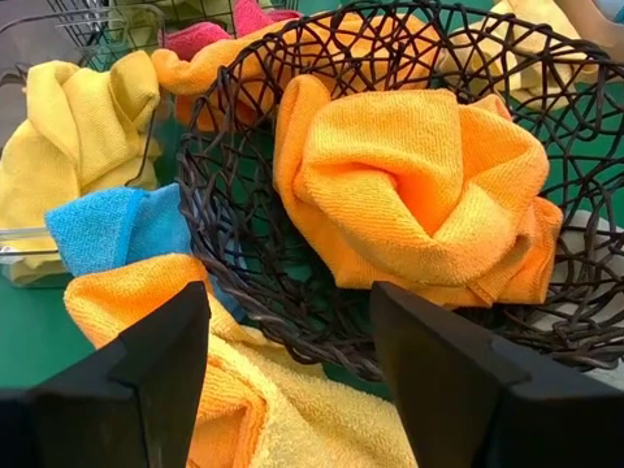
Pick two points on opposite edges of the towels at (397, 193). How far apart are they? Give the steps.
Physical size ~ 20.5 cm
Opposite edges: (273, 181), (560, 211)
Size in the image = sqrt((560 - 273)**2 + (211 - 181)**2) = 289 px
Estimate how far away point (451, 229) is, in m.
0.217
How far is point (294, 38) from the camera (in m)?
0.349
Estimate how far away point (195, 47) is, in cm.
40.3
